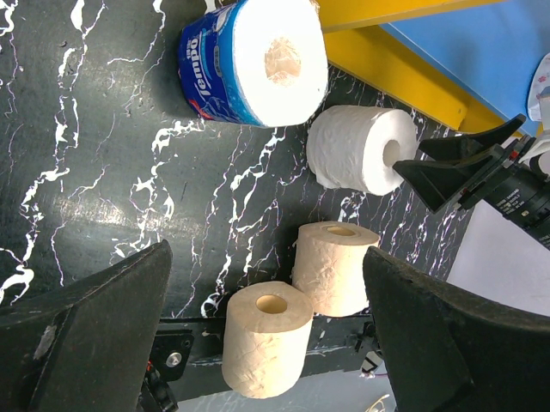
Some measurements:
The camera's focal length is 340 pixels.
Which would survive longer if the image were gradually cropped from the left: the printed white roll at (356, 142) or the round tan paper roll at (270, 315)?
The printed white roll.
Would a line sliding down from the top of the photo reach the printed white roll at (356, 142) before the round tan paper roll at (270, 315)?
Yes.
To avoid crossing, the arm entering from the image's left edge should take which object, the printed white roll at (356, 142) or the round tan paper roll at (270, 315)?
The round tan paper roll.
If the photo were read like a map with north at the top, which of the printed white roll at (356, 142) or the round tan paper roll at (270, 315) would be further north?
The printed white roll.
